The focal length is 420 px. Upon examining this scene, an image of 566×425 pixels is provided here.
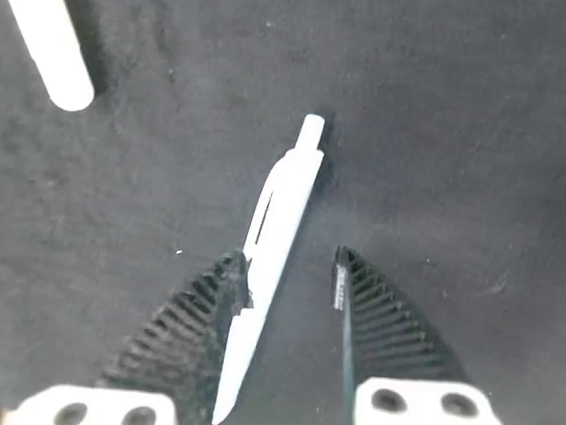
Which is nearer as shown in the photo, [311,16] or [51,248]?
[311,16]

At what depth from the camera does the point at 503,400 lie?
0.189 metres

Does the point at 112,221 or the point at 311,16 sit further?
the point at 112,221

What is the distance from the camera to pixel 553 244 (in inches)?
5.87

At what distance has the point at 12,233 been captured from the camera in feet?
0.508

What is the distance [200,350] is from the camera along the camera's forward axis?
0.090 meters

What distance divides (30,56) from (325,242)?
0.364 ft

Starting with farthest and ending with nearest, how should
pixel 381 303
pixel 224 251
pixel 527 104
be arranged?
1. pixel 224 251
2. pixel 527 104
3. pixel 381 303

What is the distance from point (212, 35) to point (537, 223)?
12.4 centimetres

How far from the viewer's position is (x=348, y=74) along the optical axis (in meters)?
0.123

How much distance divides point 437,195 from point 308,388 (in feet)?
0.347

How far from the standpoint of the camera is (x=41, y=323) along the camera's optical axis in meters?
0.176

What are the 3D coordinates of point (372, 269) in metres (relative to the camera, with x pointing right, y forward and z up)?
(0.025, 0.116, -0.016)

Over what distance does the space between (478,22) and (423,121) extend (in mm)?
30

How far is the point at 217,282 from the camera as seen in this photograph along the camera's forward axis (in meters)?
0.112

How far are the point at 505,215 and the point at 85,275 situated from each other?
0.512 feet

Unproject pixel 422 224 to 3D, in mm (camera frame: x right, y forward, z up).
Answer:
(49, 147, -4)

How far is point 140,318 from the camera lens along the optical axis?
6.82 inches

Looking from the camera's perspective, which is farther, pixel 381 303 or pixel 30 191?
pixel 30 191

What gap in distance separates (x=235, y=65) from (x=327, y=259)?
75 millimetres

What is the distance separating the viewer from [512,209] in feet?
0.468

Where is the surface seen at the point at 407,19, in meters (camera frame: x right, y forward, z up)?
(0.034, 0.116, 0.053)

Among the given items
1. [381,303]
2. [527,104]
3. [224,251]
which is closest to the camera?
[381,303]
